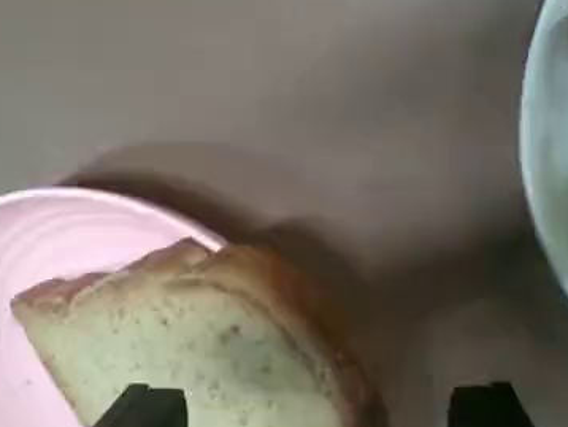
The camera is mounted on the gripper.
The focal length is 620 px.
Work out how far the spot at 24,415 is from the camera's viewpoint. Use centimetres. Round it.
~30 centimetres

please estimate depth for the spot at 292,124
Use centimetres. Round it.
~21 centimetres

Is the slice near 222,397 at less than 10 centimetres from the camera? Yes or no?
No

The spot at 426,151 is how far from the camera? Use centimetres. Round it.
~20 centimetres

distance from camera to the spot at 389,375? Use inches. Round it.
~9 inches

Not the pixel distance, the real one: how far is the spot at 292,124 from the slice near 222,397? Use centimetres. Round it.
~9 centimetres

